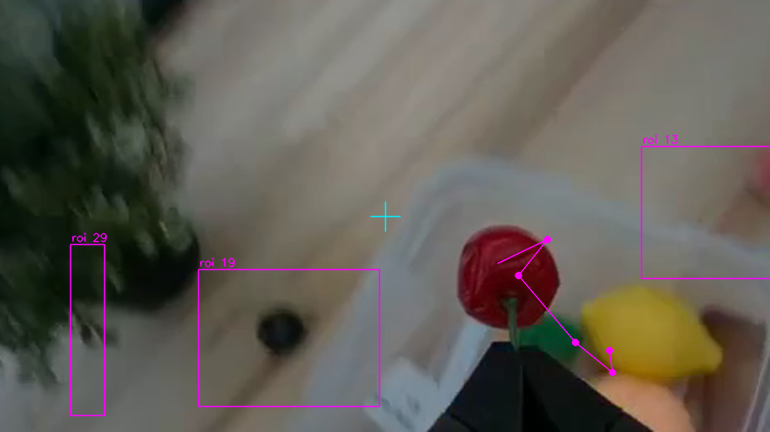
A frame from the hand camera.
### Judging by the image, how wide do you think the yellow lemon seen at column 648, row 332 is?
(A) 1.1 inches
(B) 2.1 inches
(B)

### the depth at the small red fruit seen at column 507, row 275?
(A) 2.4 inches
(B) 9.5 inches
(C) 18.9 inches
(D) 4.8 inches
(D)

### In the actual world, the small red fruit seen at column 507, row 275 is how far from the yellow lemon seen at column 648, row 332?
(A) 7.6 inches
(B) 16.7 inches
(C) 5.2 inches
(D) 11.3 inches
(C)

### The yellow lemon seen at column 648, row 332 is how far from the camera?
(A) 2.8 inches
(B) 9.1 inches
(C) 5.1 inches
(B)

